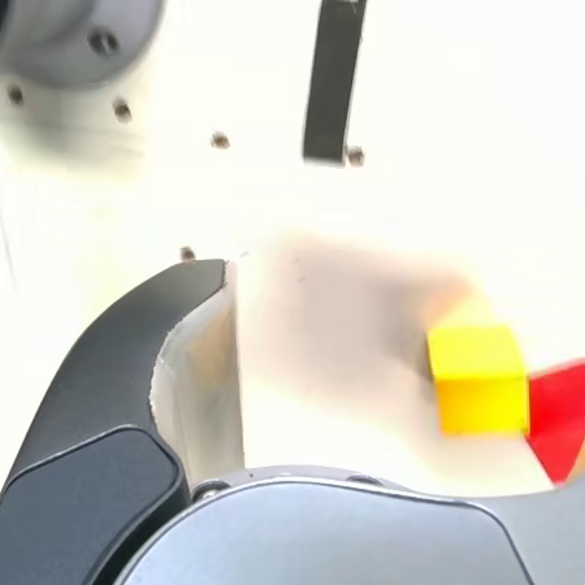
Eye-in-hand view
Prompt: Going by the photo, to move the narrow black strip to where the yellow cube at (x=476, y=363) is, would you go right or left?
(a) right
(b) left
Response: (a) right

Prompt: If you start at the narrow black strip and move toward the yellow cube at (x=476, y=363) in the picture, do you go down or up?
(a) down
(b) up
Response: (a) down

